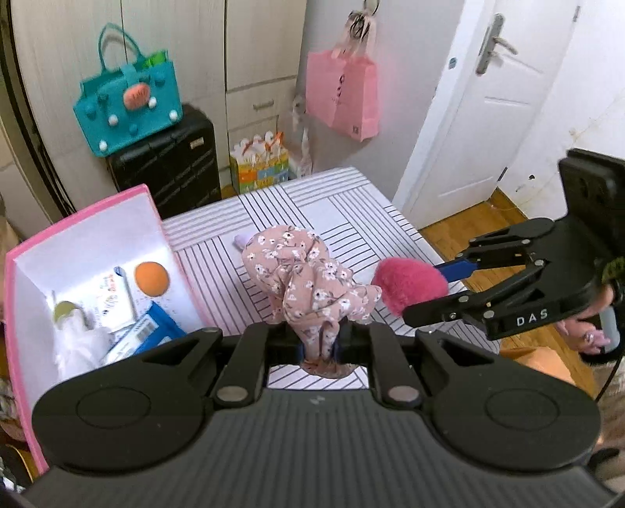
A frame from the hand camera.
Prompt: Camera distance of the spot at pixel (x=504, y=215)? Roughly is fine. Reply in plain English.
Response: It's roughly 59 inches from the lens.

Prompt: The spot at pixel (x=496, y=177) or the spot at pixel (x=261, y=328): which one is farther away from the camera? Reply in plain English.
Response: The spot at pixel (x=496, y=177) is farther.

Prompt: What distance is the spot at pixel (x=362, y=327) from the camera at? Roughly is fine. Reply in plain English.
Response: It's roughly 4 inches from the lens.

